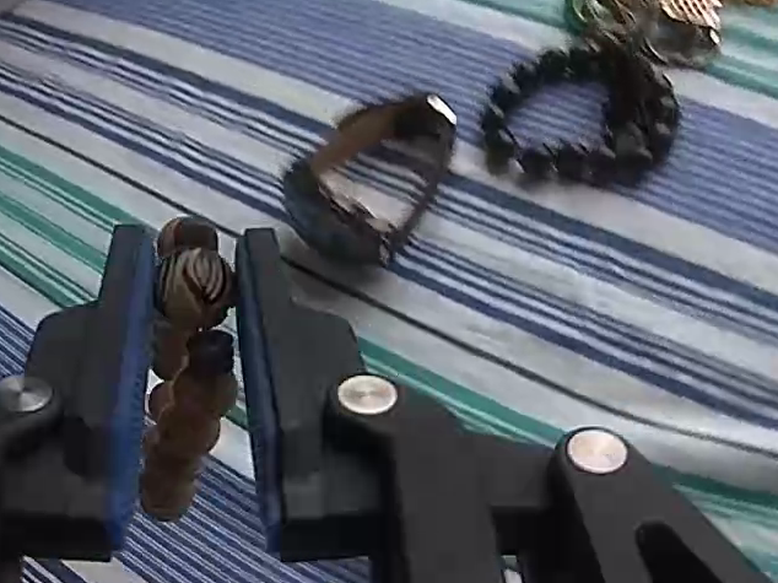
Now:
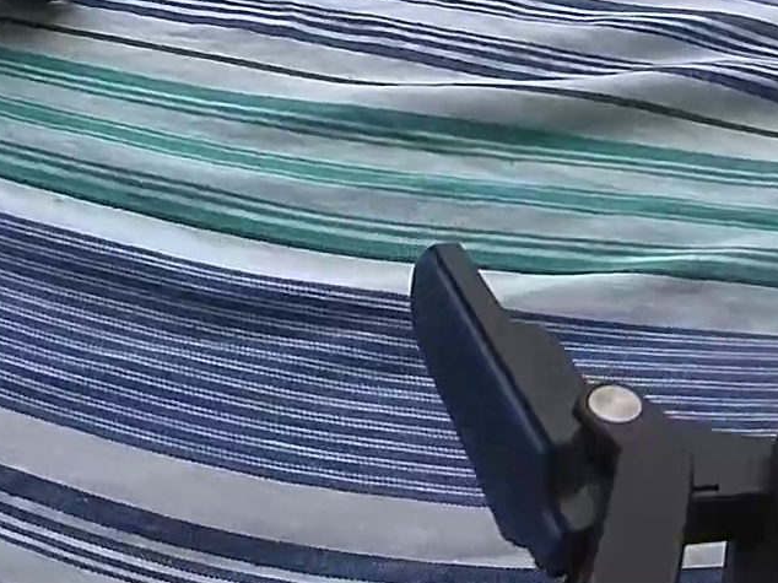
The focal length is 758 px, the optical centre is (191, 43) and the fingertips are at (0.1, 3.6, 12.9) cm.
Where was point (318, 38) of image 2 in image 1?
[605, 357]
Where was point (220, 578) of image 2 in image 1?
out of view
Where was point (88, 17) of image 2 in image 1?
[394, 289]
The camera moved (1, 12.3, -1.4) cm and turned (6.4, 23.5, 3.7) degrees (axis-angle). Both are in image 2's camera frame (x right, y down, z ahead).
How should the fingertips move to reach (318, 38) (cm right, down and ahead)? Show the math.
Match in image 1: (605, 357)
Lens distortion: too large to triangulate
Depth by eye ≈ 24.5 cm
Right of the camera = (x - centre x) × depth / focal length = (318 - 191) × 24.5 / 758 = 4.1 cm
Down from the camera = (y - centre y) × depth / focal length = (38 - 43) × 24.5 / 758 = -0.2 cm
Offset = (right, down, depth) - fingertips = (4.1, -0.2, 24.5) - (0.1, 3.6, 12.9) = (4.0, -3.8, 11.6) cm
Would the fingertips close on that exact spot? no
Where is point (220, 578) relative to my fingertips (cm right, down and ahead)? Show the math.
Match in image 1: out of view, so can't triangulate
Depth by eye ≈ 13.4 cm
Right of the camera ≈ 0.6 cm
Down from the camera ≈ 11.6 cm
Offset = (right, down, depth) - fingertips = (0.6, 11.6, 13.4) - (0.1, 3.6, 12.9) = (0.5, 8.0, 0.5) cm
Would the fingertips close on that exact spot? no
